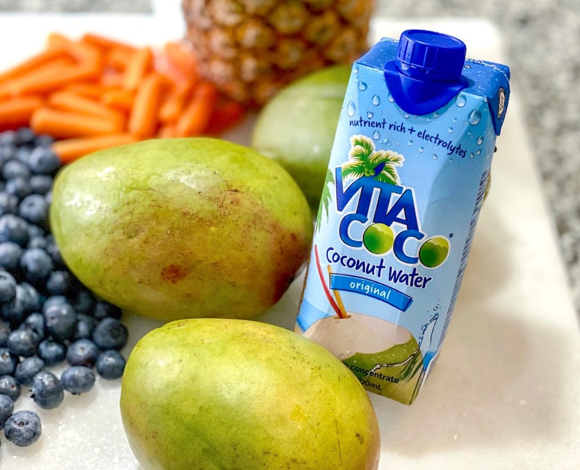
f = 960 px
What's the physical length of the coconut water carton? It comes to about 15.7 cm.
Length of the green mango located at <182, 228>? I'd put the green mango located at <182, 228> at 12.6 cm.
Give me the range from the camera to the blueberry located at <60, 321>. About 48.0 cm from the camera.
